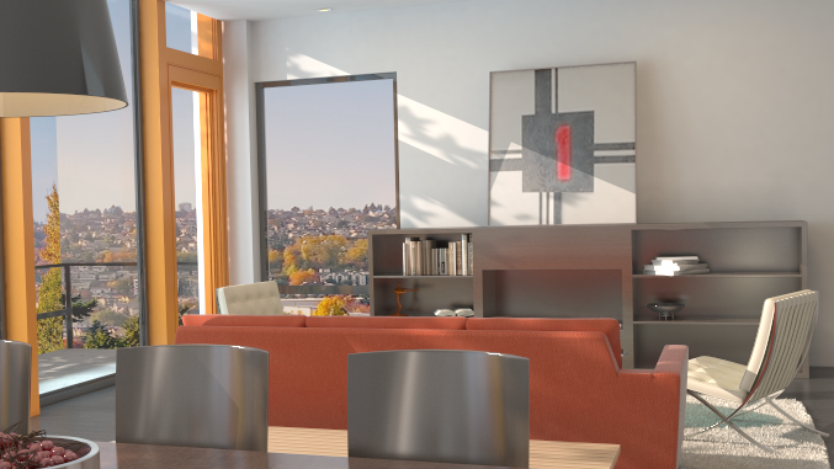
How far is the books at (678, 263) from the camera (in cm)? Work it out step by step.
Edge pixels: (652, 263), (699, 263)
Physical span ≈ 36.7 cm
Span in pixels = 699 - 652 = 47 px
Focal length ≈ 1090 px
Depth = focal length × physical span / span in pixels = 1090 × 36.7 / 47 = 851.1 cm
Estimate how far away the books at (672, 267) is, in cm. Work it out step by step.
Edge pixels: (643, 268), (709, 268)
Physical span ≈ 51.5 cm
Span in pixels = 709 - 643 = 66 px
Depth = focal length × physical span / span in pixels = 1090 × 51.5 / 66 = 850.5 cm
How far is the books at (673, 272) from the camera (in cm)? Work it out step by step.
Edge pixels: (643, 269), (709, 269)
Physical span ≈ 51.6 cm
Span in pixels = 709 - 643 = 66 px
Depth = focal length × physical span / span in pixels = 1090 × 51.6 / 66 = 852.2 cm
